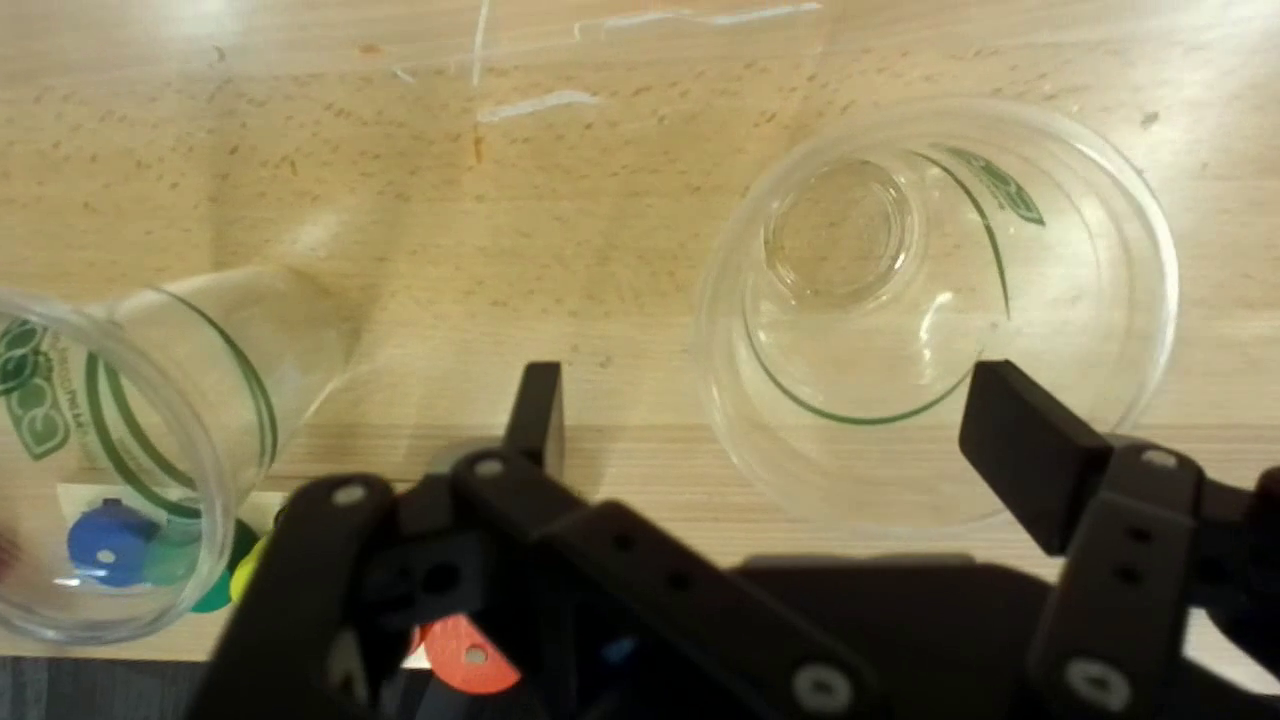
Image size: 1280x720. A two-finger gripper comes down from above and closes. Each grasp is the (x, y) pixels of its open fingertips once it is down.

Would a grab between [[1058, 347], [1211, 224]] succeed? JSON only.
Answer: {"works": true}

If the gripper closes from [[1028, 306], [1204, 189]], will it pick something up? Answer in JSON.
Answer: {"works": true}

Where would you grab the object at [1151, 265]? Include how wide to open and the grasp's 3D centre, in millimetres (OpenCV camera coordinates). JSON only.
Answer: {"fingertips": [[1021, 307], [1192, 146]], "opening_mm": 55, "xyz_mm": [122, -35, 194]}

